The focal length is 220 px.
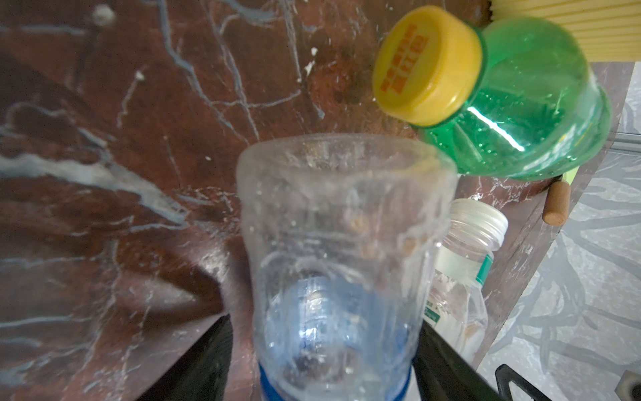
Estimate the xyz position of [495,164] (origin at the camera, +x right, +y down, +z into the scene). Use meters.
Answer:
(0.078, -0.014, 0.099)

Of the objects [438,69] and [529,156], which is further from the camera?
[529,156]

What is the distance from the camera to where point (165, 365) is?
3.77 inches

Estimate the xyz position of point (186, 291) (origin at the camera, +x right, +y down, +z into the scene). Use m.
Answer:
(-0.053, 0.034, 0.090)

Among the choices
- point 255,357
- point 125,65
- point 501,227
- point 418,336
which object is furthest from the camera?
point 501,227

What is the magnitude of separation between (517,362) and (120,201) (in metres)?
0.810

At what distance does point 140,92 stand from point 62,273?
5.6 cm

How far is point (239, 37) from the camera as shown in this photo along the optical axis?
72mm

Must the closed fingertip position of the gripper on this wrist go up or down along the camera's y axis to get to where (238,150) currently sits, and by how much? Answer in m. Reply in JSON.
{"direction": "up", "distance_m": 0.068}

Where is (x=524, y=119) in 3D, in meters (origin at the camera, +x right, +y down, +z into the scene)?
(0.079, -0.029, 0.086)

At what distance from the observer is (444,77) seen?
6.4cm

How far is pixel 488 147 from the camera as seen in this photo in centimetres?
9.5

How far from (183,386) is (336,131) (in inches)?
3.89

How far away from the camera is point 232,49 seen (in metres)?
0.072

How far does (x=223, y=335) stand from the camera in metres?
0.086

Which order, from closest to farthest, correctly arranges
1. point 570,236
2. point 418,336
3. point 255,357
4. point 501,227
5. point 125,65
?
point 125,65
point 418,336
point 255,357
point 501,227
point 570,236

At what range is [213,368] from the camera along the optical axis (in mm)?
79

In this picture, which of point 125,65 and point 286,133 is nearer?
point 125,65

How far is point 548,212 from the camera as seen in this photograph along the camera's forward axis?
0.976ft

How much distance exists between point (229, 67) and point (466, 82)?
7.4 cm

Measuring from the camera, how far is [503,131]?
3.54 inches

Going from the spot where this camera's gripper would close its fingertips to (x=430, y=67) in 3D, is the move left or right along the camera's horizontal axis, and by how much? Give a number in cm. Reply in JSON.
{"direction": "right", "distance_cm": 3.3}

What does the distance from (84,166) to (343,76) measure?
0.302 feet

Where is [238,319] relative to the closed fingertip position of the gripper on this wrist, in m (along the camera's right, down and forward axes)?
(-0.038, 0.003, 0.014)

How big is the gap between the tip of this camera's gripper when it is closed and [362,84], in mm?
102
